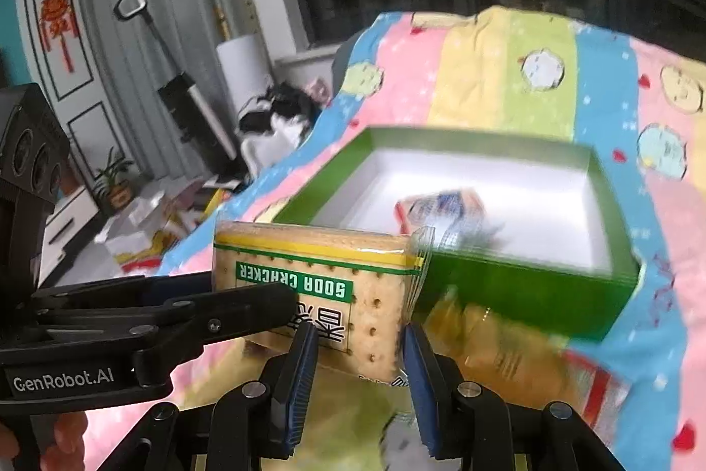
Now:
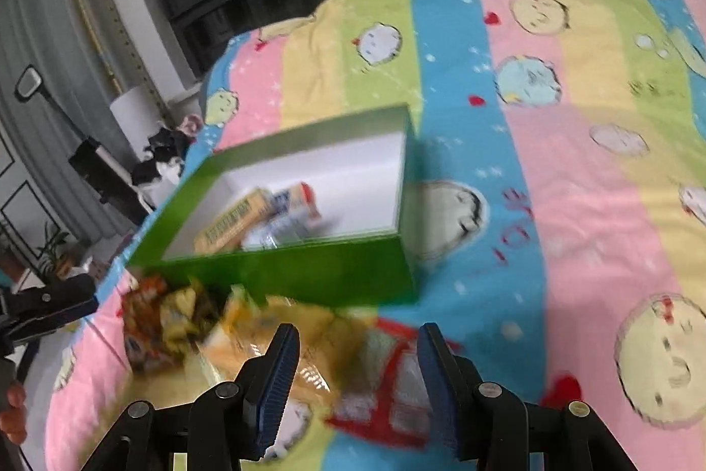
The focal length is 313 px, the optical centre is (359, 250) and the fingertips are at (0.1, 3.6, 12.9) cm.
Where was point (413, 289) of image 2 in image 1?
[606, 330]
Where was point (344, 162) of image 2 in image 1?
[516, 181]
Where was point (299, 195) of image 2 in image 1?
[471, 201]
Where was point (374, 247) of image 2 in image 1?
[601, 287]
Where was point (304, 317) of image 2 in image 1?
[531, 339]
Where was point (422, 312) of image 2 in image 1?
[601, 350]
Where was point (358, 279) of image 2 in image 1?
[562, 310]
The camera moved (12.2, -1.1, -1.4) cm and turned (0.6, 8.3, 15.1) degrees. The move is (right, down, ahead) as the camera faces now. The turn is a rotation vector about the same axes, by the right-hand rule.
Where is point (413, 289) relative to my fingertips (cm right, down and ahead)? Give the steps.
Match in image 1: (606, 330)
Lens distortion: too large to triangulate
Depth by eye ≈ 19.6 cm
Right of the camera = (x - centre x) · depth / focal length = (413 - 359) · 19.6 / 313 = 3.4 cm
Down from the camera = (y - centre y) · depth / focal length = (289 - 250) · 19.6 / 313 = 2.4 cm
From the fingertips = (right, down, depth) - fingertips = (3.4, 2.4, 19.6) - (0.1, 3.6, 12.9) = (3.3, -1.2, 6.7) cm
Between the fingers? no
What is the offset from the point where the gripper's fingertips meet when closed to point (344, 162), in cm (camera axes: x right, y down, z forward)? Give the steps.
Match in image 1: (516, 181)
Lens distortion: too large to triangulate
Depth by eye ≈ 35.7 cm
Right of the camera ≈ -1.7 cm
Down from the camera ≈ -10.2 cm
From the fingertips = (right, down, depth) - fingertips = (-1.7, -10.2, 35.7) - (0.1, 3.6, 12.9) = (-1.8, -13.8, 22.8) cm
Between the fingers? no
